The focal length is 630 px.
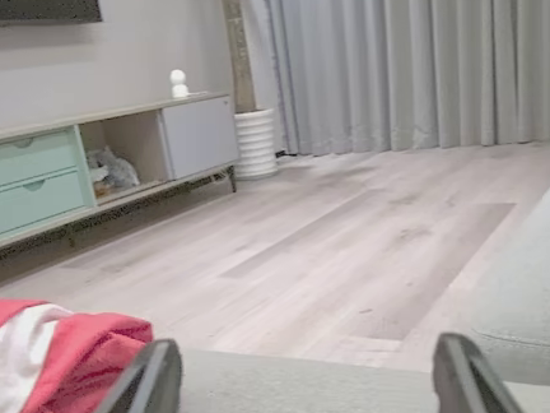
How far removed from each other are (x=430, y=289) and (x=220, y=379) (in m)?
1.187

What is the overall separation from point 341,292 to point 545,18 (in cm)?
240.1

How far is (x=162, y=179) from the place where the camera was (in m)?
2.886

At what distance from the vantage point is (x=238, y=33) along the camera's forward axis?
137.23 inches

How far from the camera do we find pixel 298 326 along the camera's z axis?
57.67 inches

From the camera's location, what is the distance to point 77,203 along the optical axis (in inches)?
96.11

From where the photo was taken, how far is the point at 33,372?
326 mm

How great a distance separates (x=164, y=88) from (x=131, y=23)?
1.121ft

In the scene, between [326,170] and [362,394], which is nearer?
[362,394]

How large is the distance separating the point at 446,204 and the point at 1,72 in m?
1.800

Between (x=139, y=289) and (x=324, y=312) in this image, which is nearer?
(x=324, y=312)

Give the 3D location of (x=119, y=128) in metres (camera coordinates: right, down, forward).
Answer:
(-0.700, -0.342, 2.942)

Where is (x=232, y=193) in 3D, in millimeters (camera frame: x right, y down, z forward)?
(-215, -60, 3241)

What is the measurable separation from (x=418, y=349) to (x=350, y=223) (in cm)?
110.6

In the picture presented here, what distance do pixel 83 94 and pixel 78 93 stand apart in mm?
29

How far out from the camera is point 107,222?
298.1 cm

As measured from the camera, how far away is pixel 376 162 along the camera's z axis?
11.718 ft

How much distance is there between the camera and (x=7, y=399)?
29.5 cm

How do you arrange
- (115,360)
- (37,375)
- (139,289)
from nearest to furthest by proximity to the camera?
(37,375) → (115,360) → (139,289)

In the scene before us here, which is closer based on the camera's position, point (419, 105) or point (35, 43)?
point (35, 43)

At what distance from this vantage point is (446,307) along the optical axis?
1.435 meters

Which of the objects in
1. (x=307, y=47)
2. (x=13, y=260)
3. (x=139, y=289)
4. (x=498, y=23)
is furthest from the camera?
(x=307, y=47)

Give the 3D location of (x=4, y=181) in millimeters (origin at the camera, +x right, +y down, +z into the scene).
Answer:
(-917, -78, 2199)
